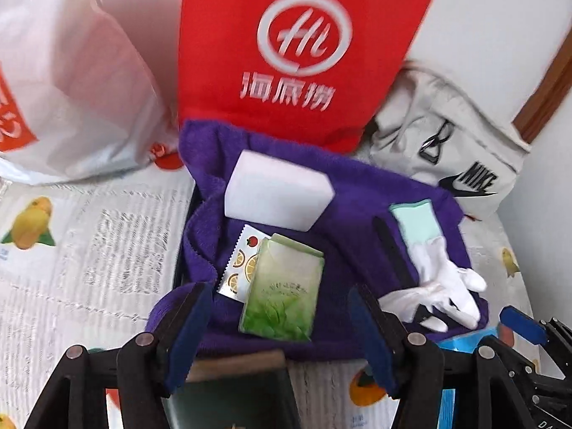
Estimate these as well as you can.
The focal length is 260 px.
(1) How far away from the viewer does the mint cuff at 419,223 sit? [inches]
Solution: roughly 11.7 in
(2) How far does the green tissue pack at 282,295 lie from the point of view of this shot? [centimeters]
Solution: roughly 18.3 cm
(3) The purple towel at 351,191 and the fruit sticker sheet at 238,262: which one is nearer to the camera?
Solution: the fruit sticker sheet
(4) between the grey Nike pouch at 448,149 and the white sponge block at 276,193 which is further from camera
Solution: the grey Nike pouch
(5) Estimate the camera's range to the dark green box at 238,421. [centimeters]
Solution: roughly 10.8 cm
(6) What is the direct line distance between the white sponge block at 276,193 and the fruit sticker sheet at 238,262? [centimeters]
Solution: roughly 6.6 cm
